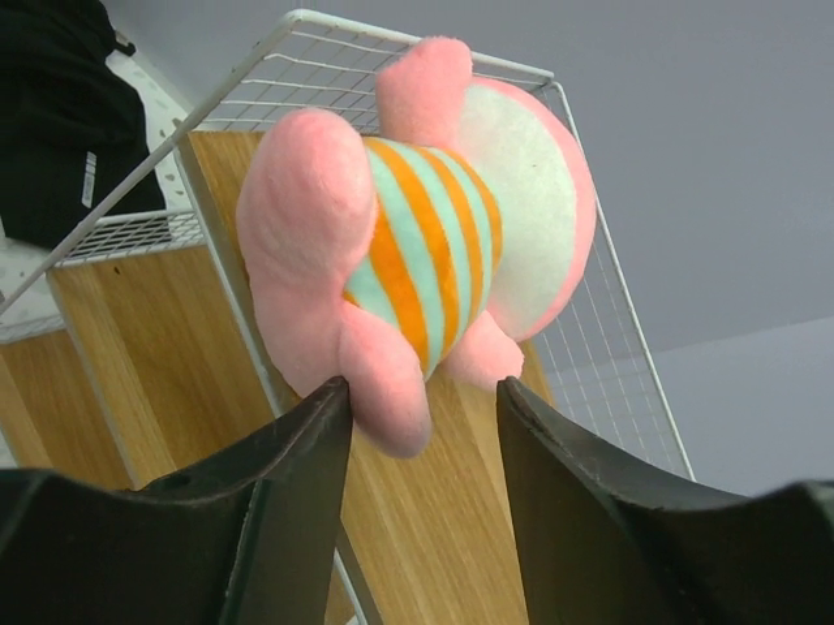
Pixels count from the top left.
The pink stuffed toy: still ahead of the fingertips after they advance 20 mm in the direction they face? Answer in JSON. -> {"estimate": true}
